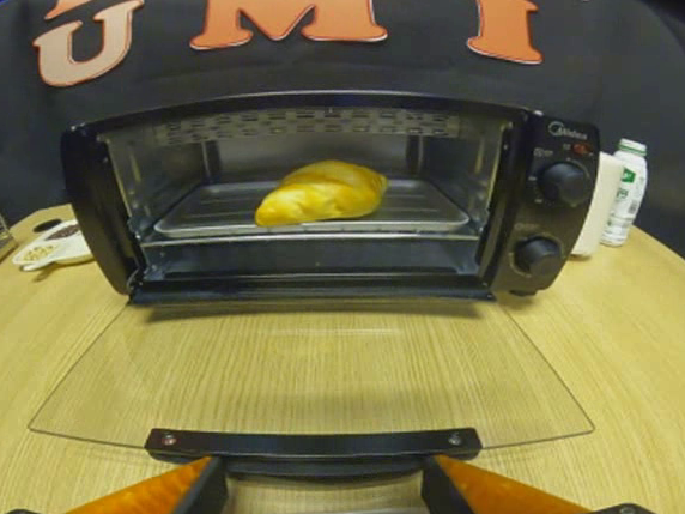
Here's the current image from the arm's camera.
The toaster oven located at (328,197) appears at a camera distance of 0.284 m.
From the lens, pixel (41,243) is about 0.490 m away.
Between pixel (503,324) and pixel (510,162), the one lying at greater depth is pixel (503,324).
From the viewpoint of this photo, pixel (77,395) is 0.221 m away.
In the real scene, the toaster oven located at (328,197) and pixel (188,285) are separated by 0.143 m, point to point.
Between pixel (486,391) and pixel (128,228), the one lying at greater depth is pixel (128,228).
The distance between the lens and pixel (188,285) is 0.310 m.
